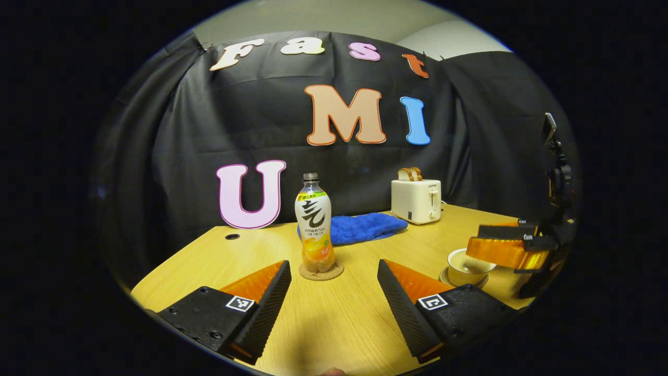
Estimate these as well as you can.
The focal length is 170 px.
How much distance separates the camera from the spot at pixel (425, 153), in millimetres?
approximately 738 mm
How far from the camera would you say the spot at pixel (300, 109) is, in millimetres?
approximately 578 mm
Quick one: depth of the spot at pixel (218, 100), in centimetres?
approximately 48.8 cm
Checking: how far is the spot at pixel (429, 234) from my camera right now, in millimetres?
approximately 421 mm
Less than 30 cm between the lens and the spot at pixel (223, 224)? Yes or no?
no
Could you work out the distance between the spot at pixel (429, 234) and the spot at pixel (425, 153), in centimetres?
approximately 51.4 cm
